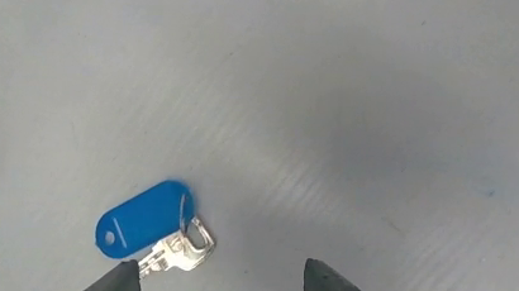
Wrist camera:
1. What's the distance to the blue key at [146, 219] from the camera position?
~21.2 centimeters.
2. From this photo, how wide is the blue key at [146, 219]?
~2.1 centimeters.
